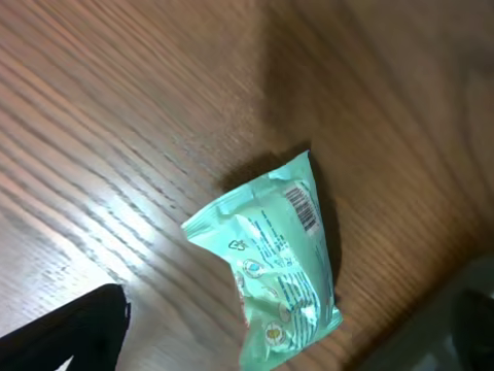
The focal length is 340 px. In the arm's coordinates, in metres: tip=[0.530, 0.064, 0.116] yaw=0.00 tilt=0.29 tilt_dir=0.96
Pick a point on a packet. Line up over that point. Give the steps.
Packet: pixel (257, 227)
Where the gripper would land: (259, 214)
Offset right in the picture ≈ -0.001 m
Offset up in the picture ≈ -0.007 m
Picture right, in the arm's axes = (cos(yaw), sin(yaw)) = (cos(0.00), sin(0.00)) = (1.000, 0.000)
Picture up, in the arm's axes = (-sin(yaw), cos(yaw)) = (0.000, 1.000)
Move = offset right · picture right + offset up · picture up = -0.001 · (1.000, 0.000) + (-0.007) · (0.000, 1.000) = (-0.001, -0.007) m
Target = tip + move = (0.530, 0.064) + (-0.001, -0.007) = (0.529, 0.057) m
Length of the move = √((-0.001)² + (-0.007)²) = 0.007 m
Lined up to begin with (within 0.02 m)? 0.007 < 0.02, so yes
